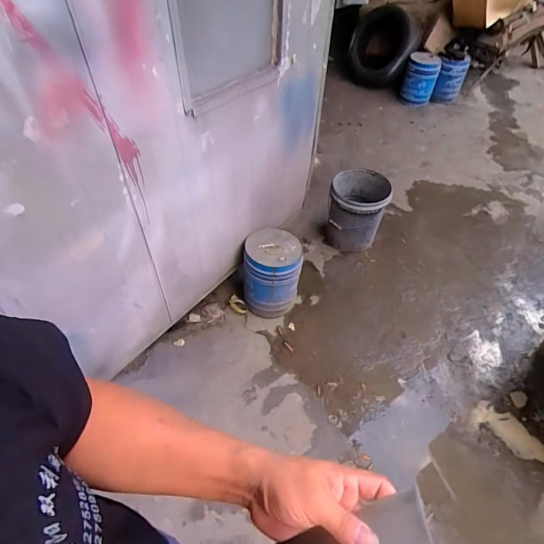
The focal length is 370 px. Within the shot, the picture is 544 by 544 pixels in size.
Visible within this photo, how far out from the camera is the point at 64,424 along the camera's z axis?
0.953ft

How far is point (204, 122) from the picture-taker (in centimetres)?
116.2

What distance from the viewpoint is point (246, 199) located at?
1648 mm

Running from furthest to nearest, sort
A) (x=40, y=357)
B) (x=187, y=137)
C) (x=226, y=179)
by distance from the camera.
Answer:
(x=226, y=179), (x=187, y=137), (x=40, y=357)

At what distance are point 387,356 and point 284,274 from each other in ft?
2.16

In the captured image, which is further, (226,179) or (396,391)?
(396,391)

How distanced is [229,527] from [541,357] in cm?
161.0

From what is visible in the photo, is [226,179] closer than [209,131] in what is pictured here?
No

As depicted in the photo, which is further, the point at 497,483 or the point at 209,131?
the point at 497,483

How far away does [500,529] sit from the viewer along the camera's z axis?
1369mm

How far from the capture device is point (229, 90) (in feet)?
3.99

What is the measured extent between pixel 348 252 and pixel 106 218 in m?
1.60

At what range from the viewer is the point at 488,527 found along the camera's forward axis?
137.4 centimetres

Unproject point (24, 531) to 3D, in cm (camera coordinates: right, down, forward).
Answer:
(-13.3, 13.9, 20.0)

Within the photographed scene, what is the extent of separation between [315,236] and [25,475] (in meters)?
2.18

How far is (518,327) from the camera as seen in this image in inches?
76.77

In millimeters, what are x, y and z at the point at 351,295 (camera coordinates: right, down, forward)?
(440, 129, 2071)

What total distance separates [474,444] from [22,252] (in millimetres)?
1780

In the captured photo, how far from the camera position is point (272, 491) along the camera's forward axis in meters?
0.32

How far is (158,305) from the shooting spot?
1.45m

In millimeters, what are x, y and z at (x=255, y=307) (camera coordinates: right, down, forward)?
(-86, 183, 1919)

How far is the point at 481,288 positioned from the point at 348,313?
2.701ft

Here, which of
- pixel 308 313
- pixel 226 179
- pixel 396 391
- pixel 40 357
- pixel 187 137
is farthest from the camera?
pixel 308 313
